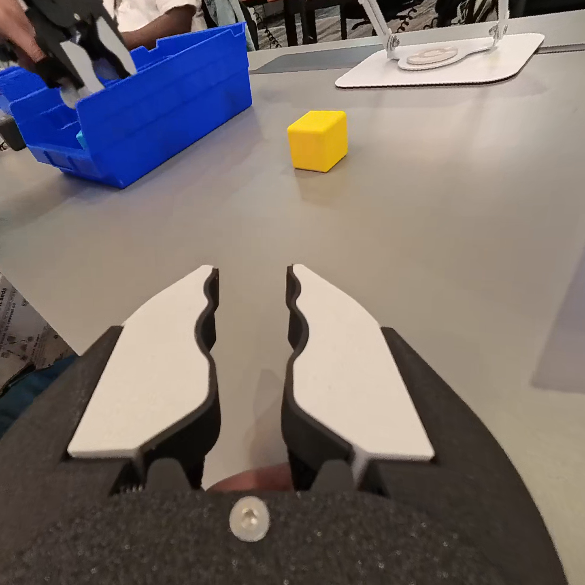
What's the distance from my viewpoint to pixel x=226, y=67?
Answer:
44.9 centimetres.
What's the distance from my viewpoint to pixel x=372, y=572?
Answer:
4.6 centimetres.
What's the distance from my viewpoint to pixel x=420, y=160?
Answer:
30.9 centimetres.
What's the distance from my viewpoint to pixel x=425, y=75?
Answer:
44.3 centimetres.
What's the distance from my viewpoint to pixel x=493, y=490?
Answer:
6.1 centimetres.
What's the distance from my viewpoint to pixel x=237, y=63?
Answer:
46.0 centimetres.
